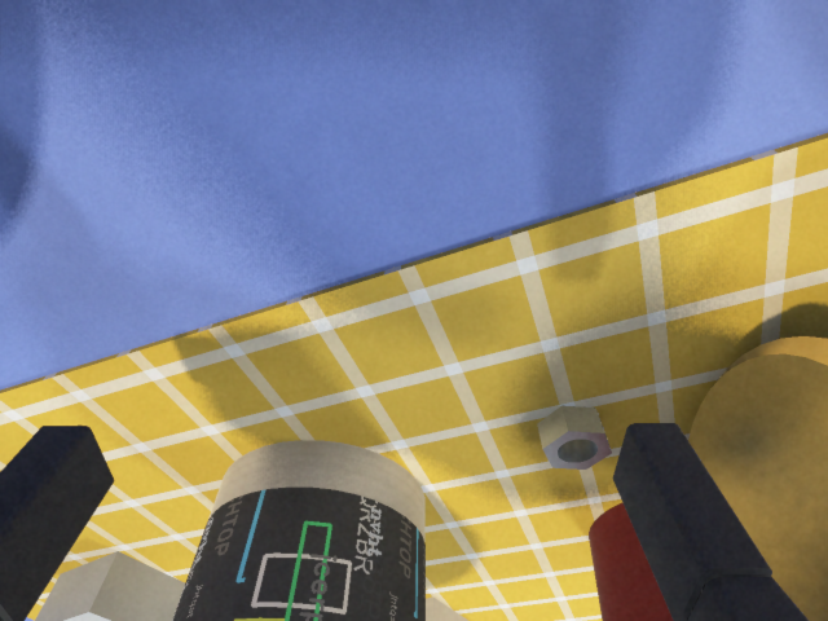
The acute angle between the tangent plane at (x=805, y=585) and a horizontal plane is 90 degrees.
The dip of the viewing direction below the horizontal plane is 51 degrees.
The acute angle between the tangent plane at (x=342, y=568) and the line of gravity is 0 degrees.
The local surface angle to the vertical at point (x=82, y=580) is 0 degrees.
